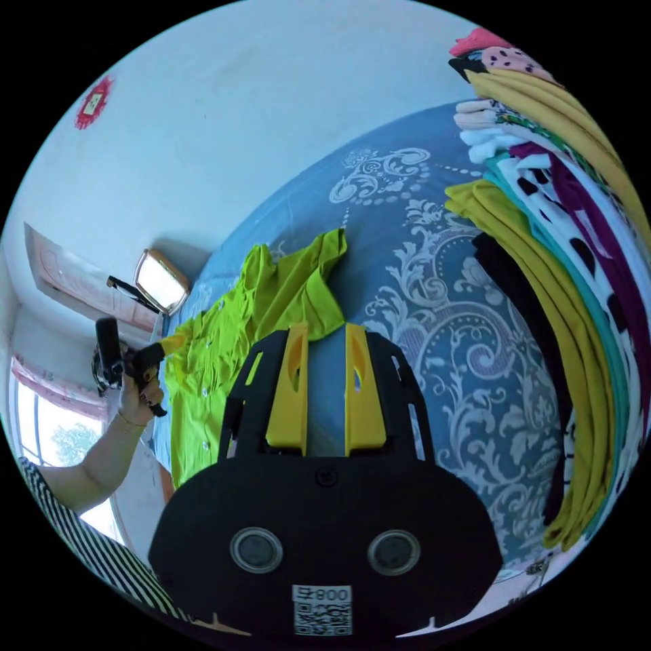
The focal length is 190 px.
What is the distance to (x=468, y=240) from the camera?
154mm

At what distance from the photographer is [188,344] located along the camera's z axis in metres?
0.491

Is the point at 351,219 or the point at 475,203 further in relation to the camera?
the point at 351,219

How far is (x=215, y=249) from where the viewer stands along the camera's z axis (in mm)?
715

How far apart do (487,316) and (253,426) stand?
0.186m

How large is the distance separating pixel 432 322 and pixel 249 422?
163 mm

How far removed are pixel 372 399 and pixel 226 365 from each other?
34.6 centimetres

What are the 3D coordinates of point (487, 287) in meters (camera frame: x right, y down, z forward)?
(0.146, -0.041, 0.136)

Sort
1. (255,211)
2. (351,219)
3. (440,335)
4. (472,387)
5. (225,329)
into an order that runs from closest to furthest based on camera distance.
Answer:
(472,387) → (440,335) → (351,219) → (225,329) → (255,211)

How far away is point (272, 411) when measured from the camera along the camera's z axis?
67 millimetres

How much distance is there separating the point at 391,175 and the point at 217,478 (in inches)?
16.12

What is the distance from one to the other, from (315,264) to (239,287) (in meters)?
0.237

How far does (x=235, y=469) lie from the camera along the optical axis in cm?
4.4

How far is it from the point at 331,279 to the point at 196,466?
499 mm

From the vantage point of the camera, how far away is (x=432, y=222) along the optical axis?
187mm

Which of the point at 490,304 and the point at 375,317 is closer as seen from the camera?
the point at 490,304

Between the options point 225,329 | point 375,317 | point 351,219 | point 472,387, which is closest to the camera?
point 472,387

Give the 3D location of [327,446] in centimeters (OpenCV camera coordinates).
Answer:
(-0.1, 12.0, 17.8)

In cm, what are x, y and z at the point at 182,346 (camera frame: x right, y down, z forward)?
(-45.2, 4.8, 48.7)

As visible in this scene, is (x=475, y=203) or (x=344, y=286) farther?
(x=344, y=286)

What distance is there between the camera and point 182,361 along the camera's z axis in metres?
0.466

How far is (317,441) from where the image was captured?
0.186m

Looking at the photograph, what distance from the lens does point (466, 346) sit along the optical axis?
13.5 centimetres
